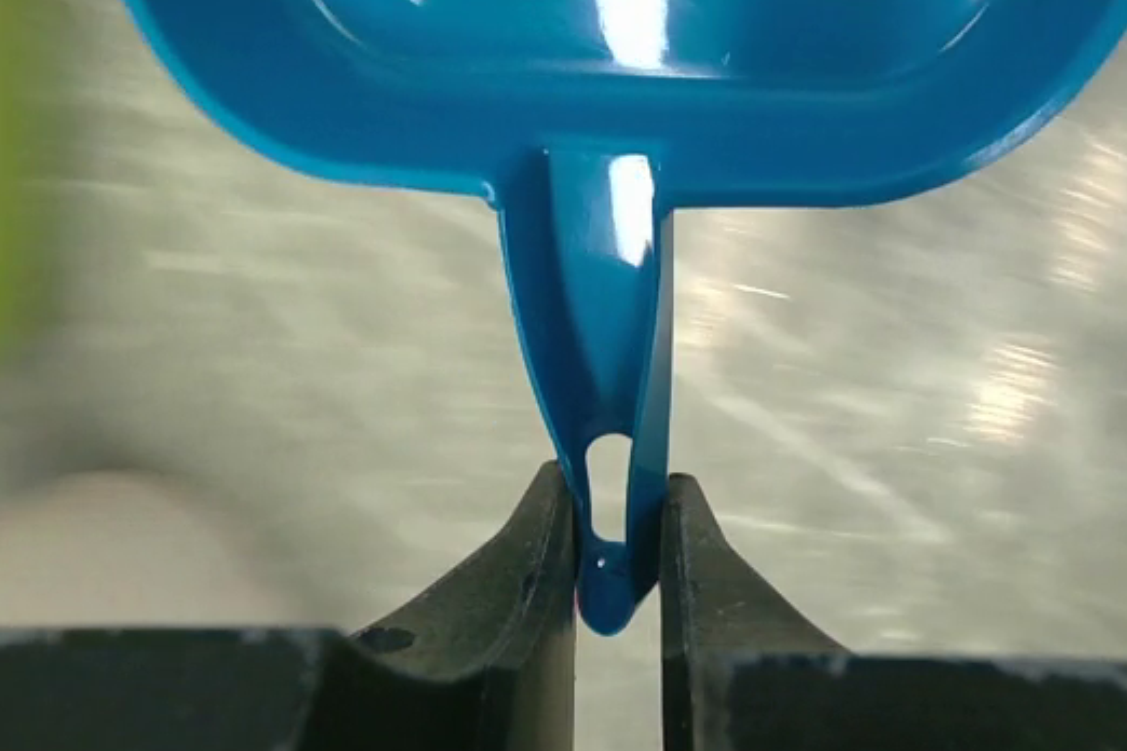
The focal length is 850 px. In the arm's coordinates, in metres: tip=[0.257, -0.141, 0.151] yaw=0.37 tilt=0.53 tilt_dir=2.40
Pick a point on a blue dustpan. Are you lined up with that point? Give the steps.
Blue dustpan: at (594, 50)
Where the gripper would land: (764, 273)
Offset right in the picture ≈ 0.000 m
Offset up in the picture ≈ 0.073 m
Picture right, in the arm's axes = (cos(yaw), sin(yaw)) = (cos(0.37), sin(0.37)) = (0.932, 0.362)
Picture up, in the arm's axes = (-sin(yaw), cos(yaw)) = (-0.362, 0.932)
Move = offset right × picture right + offset up × picture up = 0.000 × (0.932, 0.362) + 0.073 × (-0.362, 0.932) = (-0.026, 0.068) m
New position = tip + move = (0.257, -0.141) + (-0.026, 0.068) = (0.231, -0.073) m
Length of the move = √((-0.026)² + 0.068²) = 0.073 m
Lined up (within 0.02 m)? 0.073 ≥ 0.02, so no
